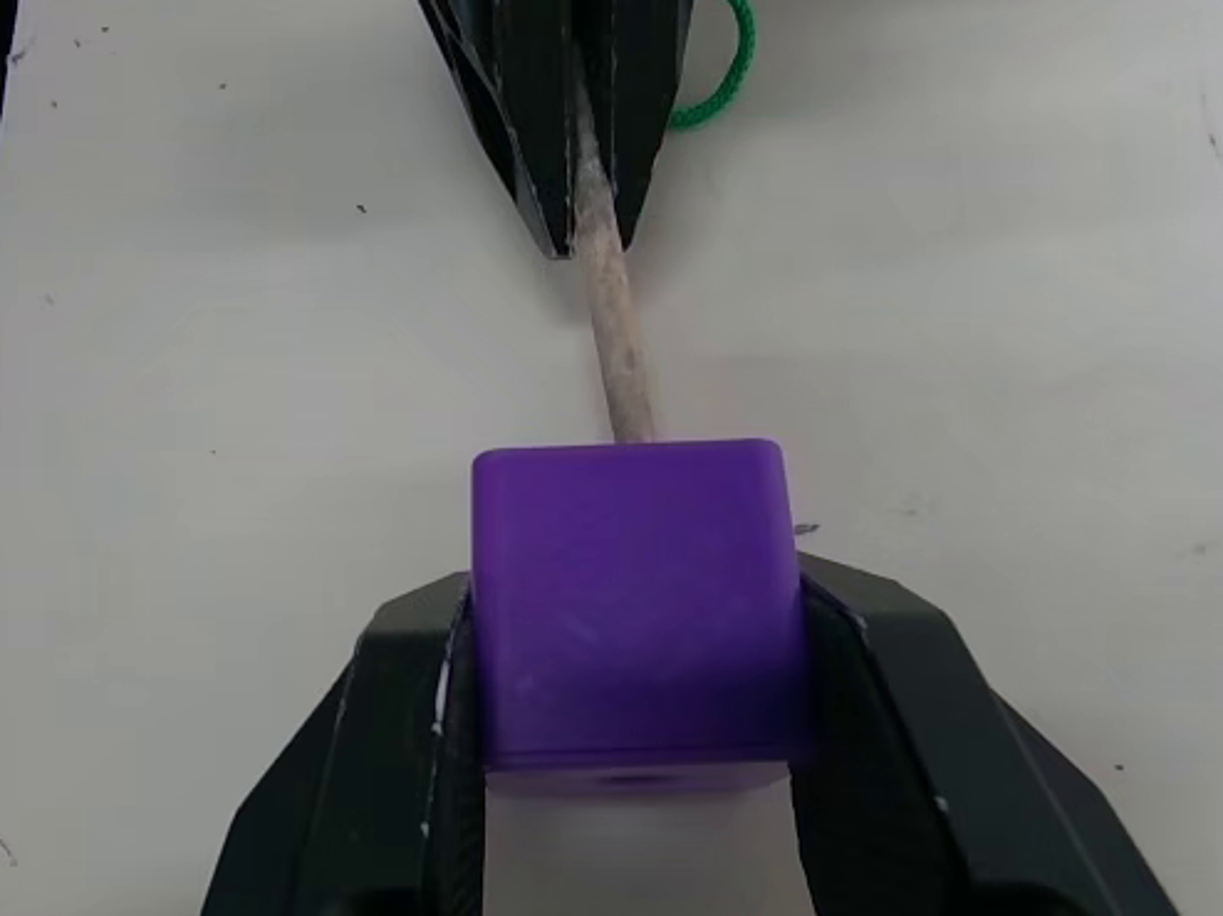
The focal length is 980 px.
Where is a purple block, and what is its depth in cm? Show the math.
Pixel: (635, 605)
Edges: (473, 613), (799, 598)
Span in the image = √((799 - 473)² + (613 - 598)²) = 326 px
Real span ≈ 2.7 cm
Distance = focal length × real span / span in the image = 980 × 2.7 / 326 = 8.1 cm
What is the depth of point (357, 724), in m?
0.07
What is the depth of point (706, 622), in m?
0.08
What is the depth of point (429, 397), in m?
0.12
